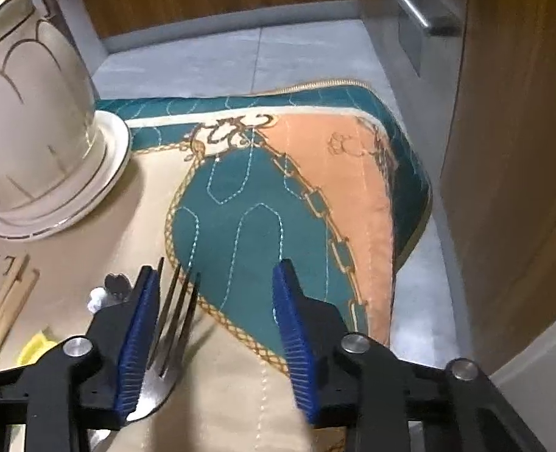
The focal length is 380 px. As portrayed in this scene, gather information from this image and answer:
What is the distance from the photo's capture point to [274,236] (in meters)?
0.158

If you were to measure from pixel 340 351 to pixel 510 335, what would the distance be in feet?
1.373

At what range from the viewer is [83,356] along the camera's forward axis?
70mm

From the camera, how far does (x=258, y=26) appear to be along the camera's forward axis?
4.714 feet

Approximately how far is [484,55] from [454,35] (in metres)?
0.110

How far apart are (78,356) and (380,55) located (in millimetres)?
1265

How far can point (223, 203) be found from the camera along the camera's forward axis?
0.570 ft

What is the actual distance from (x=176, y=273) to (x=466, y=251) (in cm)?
53.4

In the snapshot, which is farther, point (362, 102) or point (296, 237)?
point (362, 102)

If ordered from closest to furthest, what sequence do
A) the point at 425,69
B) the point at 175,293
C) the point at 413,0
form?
1. the point at 175,293
2. the point at 413,0
3. the point at 425,69

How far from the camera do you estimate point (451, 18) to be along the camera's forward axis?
18.39 inches

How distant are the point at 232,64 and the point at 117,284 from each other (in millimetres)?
1298

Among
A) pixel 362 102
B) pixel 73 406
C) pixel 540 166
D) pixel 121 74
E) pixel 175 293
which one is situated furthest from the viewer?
pixel 121 74

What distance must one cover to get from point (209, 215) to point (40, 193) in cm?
8.0

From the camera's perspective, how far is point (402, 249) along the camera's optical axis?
0.255 m

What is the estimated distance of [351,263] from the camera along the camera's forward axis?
0.148 meters

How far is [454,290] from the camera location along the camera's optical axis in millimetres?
617

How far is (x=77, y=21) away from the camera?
1283mm

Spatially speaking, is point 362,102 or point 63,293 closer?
point 63,293

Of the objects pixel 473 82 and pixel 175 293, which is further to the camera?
pixel 473 82

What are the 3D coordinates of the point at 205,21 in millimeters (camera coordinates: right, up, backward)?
(-290, 872, -1416)

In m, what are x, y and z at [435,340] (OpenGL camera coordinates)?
(0.288, -0.210, -0.616)

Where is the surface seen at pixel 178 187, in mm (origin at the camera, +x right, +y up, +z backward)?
(-51, 19, -186)
